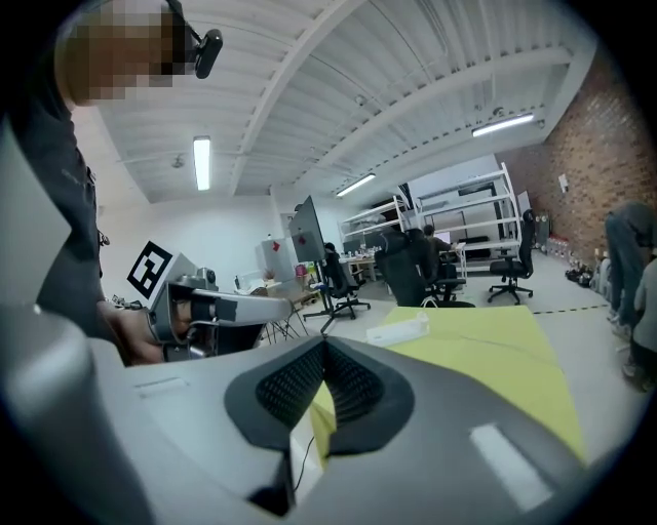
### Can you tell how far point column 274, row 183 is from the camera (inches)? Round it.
130 inches

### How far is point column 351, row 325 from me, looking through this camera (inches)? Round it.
80 inches

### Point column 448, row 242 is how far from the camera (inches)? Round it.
84 inches

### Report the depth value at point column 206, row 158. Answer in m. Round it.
1.33 metres

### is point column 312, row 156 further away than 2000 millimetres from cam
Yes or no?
Yes

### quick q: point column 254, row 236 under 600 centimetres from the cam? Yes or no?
Yes

